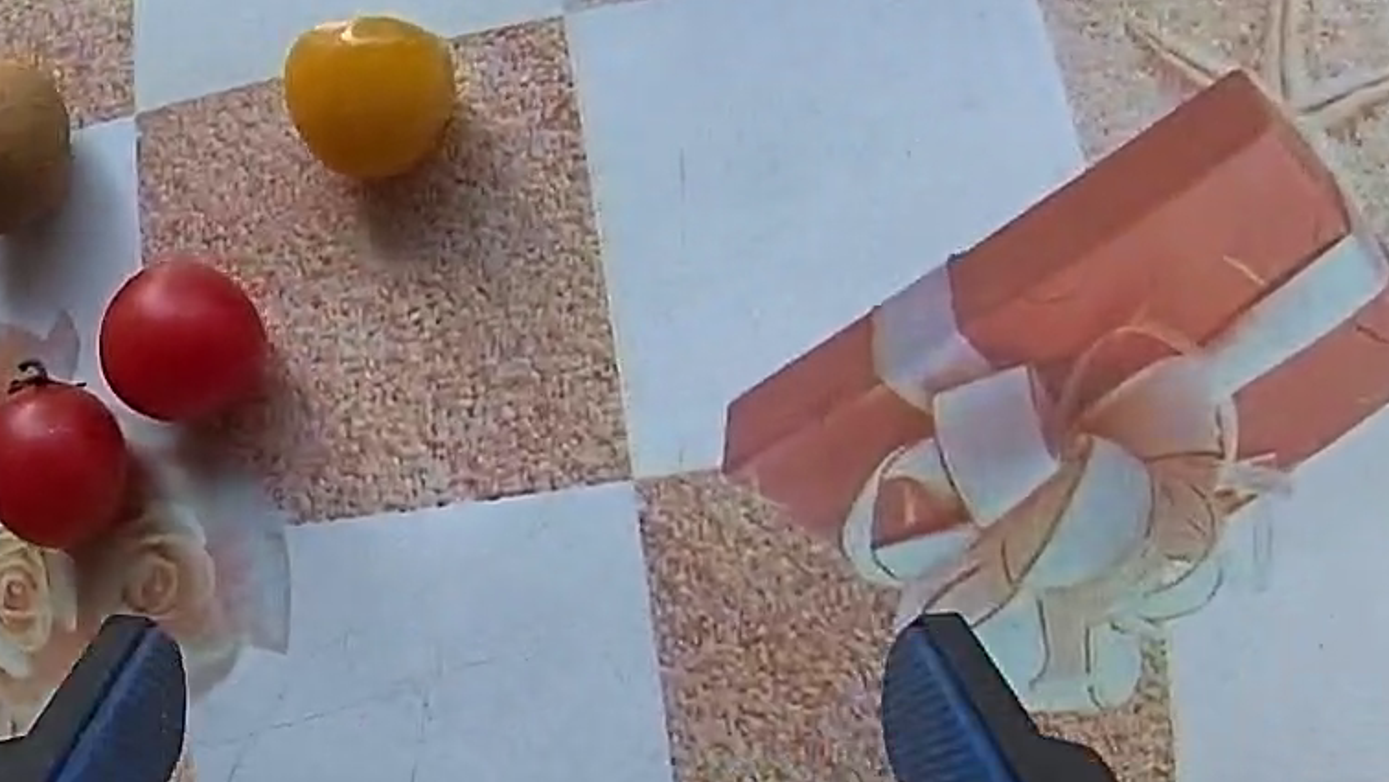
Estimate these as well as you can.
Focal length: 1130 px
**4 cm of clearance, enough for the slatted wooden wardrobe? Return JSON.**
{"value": null}

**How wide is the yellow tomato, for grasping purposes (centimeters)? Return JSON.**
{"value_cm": 2.2}

